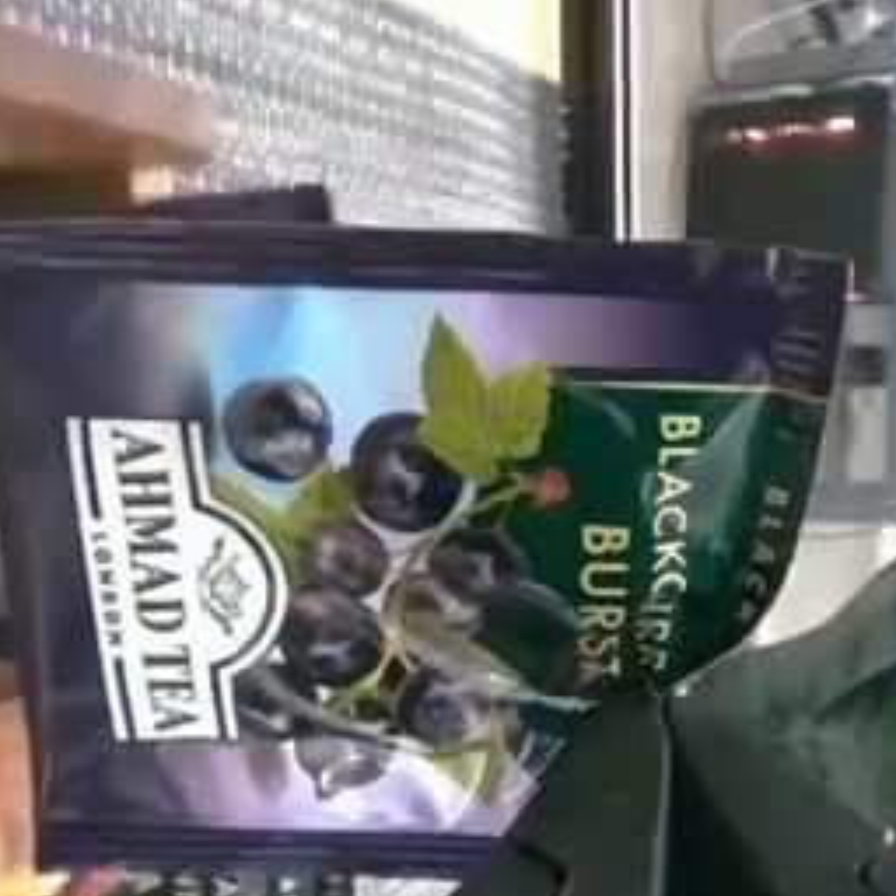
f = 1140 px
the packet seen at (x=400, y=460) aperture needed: 7.3 cm.
